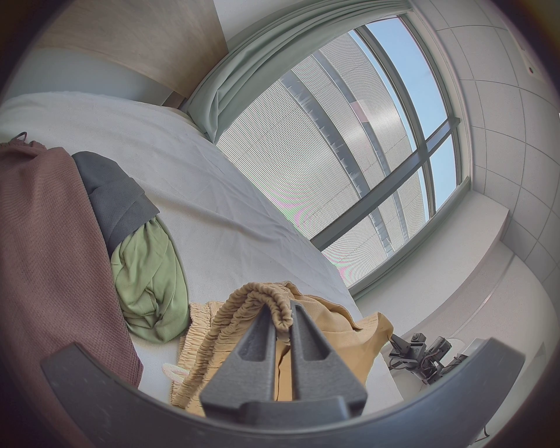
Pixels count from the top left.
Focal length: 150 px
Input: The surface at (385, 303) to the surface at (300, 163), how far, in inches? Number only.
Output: 78.3
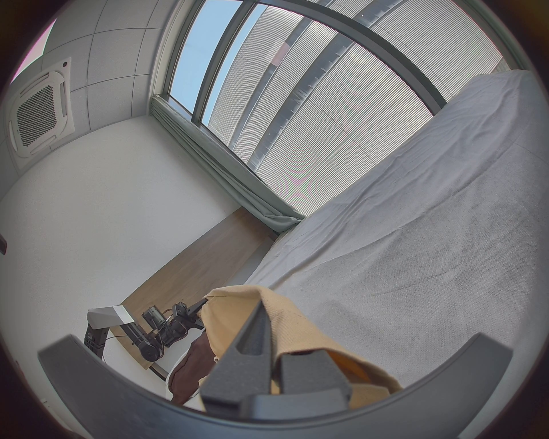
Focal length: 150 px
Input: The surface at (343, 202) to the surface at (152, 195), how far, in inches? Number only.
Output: 56.8
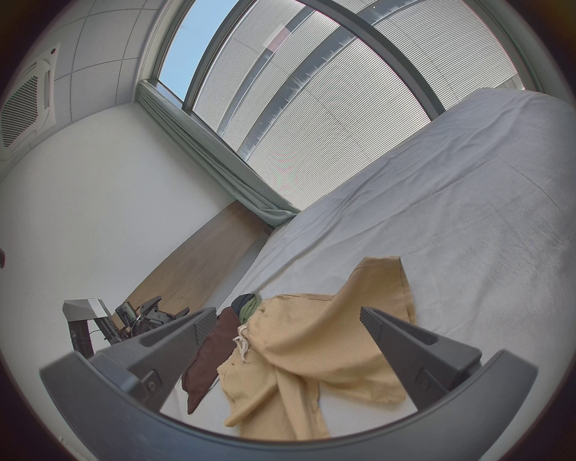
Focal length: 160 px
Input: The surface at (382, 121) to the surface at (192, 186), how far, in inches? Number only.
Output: 62.3
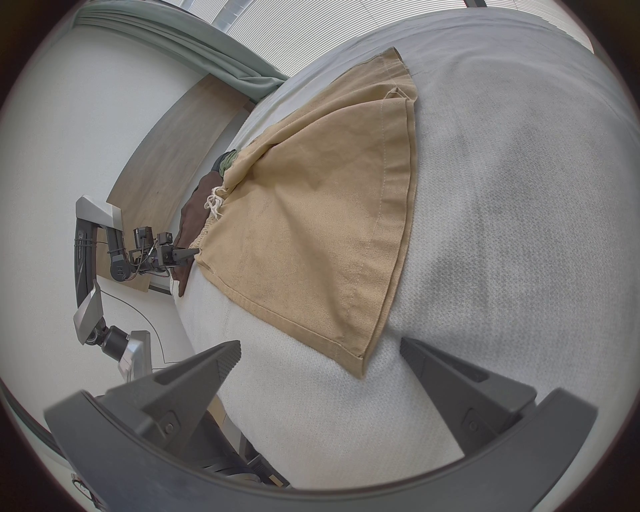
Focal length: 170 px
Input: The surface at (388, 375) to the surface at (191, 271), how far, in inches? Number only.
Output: 21.2
